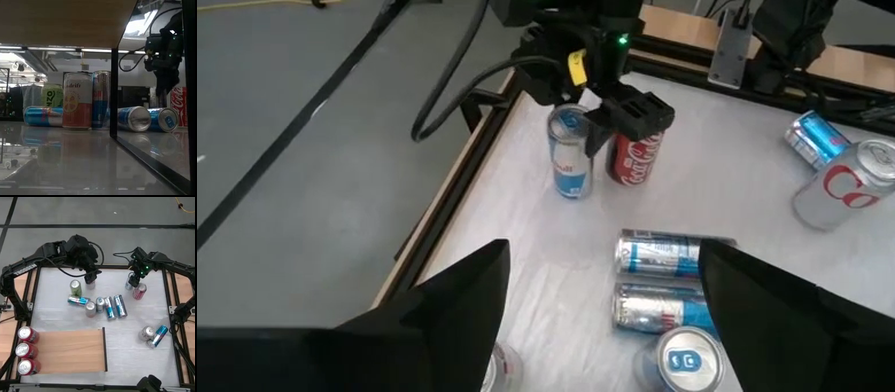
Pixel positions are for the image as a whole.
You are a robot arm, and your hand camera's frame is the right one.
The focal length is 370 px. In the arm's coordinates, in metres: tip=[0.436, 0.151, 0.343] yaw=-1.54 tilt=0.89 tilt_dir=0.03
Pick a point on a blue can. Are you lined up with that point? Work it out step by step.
Blue can: pixel (569, 153)
Going straight down, the gripper lands at: (581, 370)
Offset right in the image ≈ -0.010 m
Offset up in the image ≈ 0.205 m
Image right, in the arm's axes = (cos(yaw), sin(yaw)) = (cos(-1.54), sin(-1.54)) = (0.031, -1.000)
Image up, in the arm's axes = (-sin(yaw), cos(yaw)) = (1.000, 0.031)
Move = offset right × image right + offset up × image up = -0.010 × (0.031, -1.000) + 0.205 × (1.000, 0.031) = (0.205, 0.016) m
Target = tip + move = (0.436, 0.151) + (0.205, 0.016) = (0.641, 0.167) m
Length of the move = √(0.205² + 0.016²) = 0.206 m
Lined up (within 0.02 m)? 0.206 ≥ 0.02, so no
